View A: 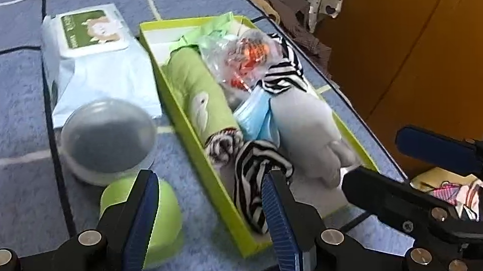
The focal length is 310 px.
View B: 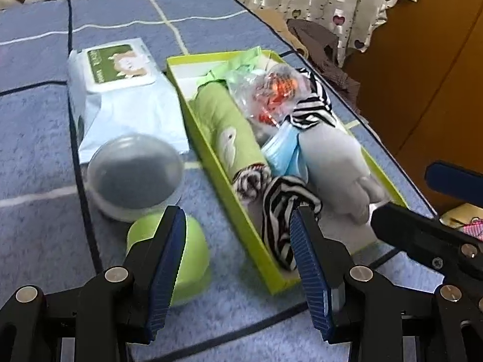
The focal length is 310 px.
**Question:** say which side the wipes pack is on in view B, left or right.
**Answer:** Left.

